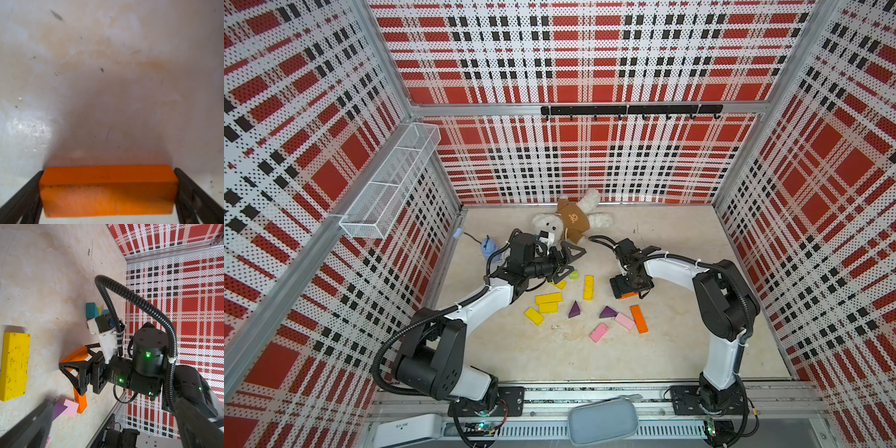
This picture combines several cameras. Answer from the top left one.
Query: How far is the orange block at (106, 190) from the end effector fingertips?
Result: 13 mm
